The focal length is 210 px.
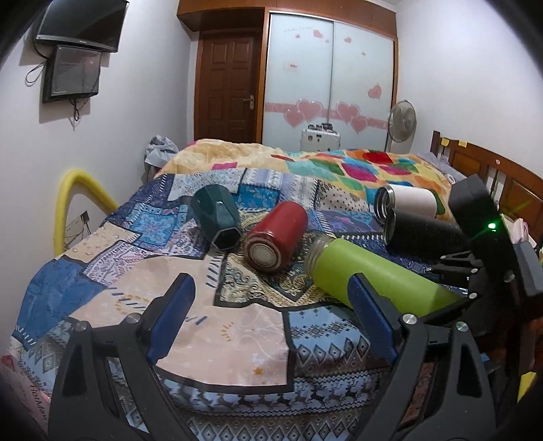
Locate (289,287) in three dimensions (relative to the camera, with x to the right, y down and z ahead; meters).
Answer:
(0.021, 0.079, 0.230)

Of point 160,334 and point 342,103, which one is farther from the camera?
point 342,103

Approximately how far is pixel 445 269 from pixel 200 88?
298.1 cm

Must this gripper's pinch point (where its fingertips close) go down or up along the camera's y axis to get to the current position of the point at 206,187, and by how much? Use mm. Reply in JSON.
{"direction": "up", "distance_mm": 83}

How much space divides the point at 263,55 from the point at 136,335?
2293mm

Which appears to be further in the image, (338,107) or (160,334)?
(338,107)

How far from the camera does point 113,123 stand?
1012mm

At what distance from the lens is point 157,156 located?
1477 mm

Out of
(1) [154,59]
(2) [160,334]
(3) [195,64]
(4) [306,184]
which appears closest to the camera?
(2) [160,334]

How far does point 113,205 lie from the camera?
1.090 m

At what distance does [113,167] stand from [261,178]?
1.193 m

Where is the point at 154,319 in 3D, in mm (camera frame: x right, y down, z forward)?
(-48, 41, 69)

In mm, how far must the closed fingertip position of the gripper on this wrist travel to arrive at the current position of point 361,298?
59

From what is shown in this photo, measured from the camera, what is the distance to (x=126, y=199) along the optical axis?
1.307 metres

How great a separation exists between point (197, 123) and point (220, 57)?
97.8cm

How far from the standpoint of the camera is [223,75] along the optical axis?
219.4 centimetres

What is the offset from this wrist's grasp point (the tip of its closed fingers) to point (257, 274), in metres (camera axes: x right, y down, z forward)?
(-0.016, 0.032, 0.115)

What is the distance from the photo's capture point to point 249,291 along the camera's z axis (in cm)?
21.1

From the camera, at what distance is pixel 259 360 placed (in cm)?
13.6

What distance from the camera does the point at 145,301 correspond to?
0.601 feet

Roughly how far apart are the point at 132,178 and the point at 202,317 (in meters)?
1.637

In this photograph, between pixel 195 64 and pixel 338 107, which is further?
pixel 195 64

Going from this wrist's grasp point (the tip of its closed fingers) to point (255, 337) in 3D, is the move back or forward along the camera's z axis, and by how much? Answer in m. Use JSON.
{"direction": "forward", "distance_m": 0.032}

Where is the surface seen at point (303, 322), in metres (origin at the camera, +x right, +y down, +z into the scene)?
(0.031, 0.101, 0.184)

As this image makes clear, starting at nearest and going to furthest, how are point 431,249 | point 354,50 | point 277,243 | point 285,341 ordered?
point 285,341, point 277,243, point 431,249, point 354,50

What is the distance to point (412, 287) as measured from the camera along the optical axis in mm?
152

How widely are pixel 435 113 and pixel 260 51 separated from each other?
1.775 meters
